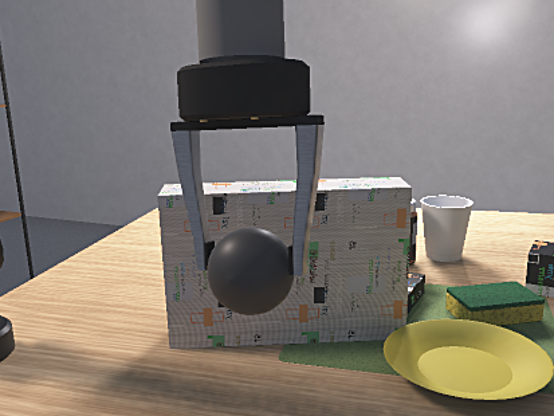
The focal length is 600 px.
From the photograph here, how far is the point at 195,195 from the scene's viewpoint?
1.286ft

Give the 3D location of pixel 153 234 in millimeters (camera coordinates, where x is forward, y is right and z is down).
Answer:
(1115, -229, 49)

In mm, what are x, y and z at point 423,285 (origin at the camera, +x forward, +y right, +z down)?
(812, 197, 104)

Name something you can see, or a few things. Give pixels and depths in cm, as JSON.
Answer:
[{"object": "cup", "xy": [446, 226], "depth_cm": 91.7}, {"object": "sponge", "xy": [495, 303], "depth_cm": 71.5}]

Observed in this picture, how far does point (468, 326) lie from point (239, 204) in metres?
0.297

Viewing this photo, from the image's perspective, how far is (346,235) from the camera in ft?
2.160

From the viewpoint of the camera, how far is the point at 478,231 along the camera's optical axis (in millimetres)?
1086

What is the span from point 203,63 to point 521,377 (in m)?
0.451

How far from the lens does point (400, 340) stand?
0.660 meters

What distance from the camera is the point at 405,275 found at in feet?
2.211

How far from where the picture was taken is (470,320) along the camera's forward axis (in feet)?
2.334

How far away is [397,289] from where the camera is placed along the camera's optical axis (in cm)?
67.8

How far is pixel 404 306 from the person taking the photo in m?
0.684
